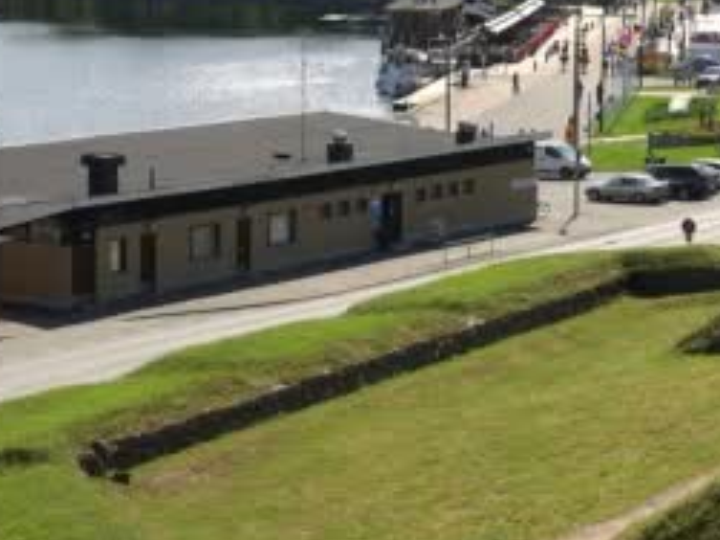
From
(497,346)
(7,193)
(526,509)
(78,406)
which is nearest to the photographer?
(526,509)

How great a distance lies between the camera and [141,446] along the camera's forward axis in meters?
35.5

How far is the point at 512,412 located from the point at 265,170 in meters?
23.1

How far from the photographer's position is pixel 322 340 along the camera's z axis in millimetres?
40798

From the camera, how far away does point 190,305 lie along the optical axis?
52195mm

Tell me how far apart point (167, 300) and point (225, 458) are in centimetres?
1740

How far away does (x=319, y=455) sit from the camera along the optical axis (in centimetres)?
3524

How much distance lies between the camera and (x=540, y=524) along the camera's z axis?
98.6 ft

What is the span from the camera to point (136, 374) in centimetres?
4003

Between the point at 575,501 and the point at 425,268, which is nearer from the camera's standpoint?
the point at 575,501

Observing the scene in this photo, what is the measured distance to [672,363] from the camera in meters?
39.2

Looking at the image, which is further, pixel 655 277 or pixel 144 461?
pixel 655 277

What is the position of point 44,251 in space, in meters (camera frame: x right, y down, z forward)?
(-6.57, -0.39, 51.62)

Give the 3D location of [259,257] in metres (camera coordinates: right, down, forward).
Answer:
(-2.31, -0.30, 56.58)

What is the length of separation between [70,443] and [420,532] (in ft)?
20.6

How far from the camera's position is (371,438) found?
36.1 metres

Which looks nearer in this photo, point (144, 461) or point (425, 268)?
point (144, 461)

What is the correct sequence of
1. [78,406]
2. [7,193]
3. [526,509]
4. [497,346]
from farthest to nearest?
[7,193] > [497,346] > [78,406] > [526,509]

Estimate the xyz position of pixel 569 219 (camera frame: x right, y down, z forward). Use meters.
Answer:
(5.68, -1.37, 66.08)

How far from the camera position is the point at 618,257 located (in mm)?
48838

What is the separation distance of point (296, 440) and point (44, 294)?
16484 mm

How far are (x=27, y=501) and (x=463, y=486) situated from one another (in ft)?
18.9

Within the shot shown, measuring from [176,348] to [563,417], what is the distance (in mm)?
11615
